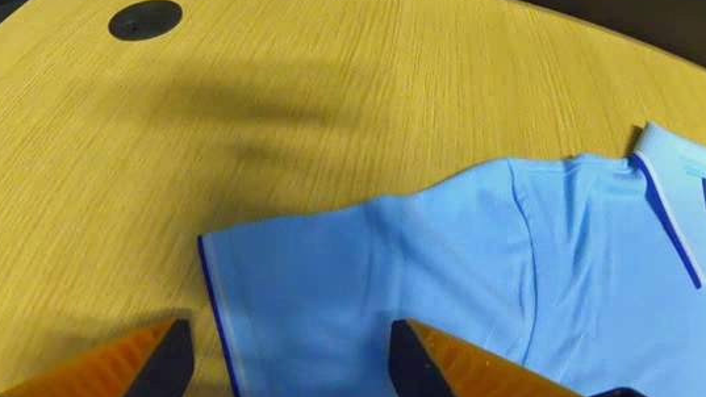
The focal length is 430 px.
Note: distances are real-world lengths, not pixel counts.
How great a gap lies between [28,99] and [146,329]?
0.17 m

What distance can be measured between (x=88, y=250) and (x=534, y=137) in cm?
23.2

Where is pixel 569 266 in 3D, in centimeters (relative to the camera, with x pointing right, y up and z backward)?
(10.2, -3.9, -17.9)

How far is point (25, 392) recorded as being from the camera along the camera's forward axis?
77mm

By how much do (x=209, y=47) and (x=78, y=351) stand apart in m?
0.20

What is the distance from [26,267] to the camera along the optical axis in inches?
5.65

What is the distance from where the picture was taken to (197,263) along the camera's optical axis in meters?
0.16

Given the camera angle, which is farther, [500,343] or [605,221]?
[605,221]

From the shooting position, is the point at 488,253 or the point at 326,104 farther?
the point at 326,104

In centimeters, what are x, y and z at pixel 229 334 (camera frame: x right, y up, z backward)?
(-4.3, -5.7, -14.3)

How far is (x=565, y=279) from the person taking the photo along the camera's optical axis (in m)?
0.17

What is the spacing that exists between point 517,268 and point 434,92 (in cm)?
11.9

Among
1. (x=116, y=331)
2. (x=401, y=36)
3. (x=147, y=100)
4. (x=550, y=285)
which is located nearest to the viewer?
(x=116, y=331)

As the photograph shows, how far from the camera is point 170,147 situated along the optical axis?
7.36 inches

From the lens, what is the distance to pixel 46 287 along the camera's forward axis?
0.14 metres

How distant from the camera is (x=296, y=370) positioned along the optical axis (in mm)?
138

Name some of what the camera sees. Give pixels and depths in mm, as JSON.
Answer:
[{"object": "wooden table", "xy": [47, 192], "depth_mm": 163}, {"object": "light blue polo shirt", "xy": [613, 296], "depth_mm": 171}]

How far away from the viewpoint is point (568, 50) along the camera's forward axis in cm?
27.7
